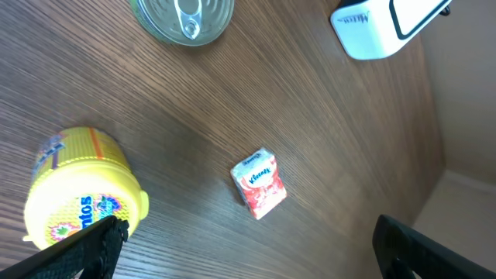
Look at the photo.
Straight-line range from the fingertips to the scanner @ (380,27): 0.295 meters.
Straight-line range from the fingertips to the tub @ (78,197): 0.088 meters.
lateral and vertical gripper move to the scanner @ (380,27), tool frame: Right 0.152 meters, up 0.063 meters.
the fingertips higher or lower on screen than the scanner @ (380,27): Lower.
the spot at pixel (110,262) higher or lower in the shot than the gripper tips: Lower.
